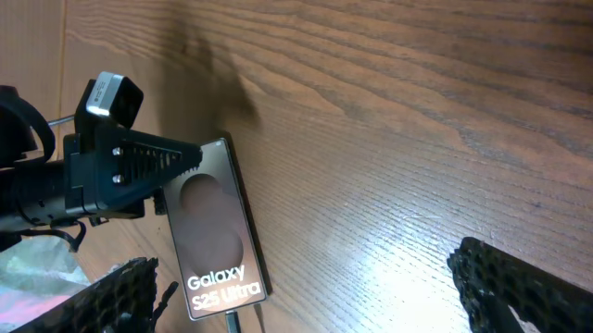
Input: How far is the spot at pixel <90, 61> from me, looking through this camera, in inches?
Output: 21 inches
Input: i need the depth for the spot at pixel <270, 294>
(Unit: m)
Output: 0.28 meters
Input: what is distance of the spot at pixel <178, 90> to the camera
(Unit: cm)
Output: 36 centimeters
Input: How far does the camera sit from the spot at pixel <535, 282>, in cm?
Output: 6 centimeters
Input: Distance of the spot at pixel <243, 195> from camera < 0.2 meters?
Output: No
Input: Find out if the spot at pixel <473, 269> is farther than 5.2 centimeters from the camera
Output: Yes
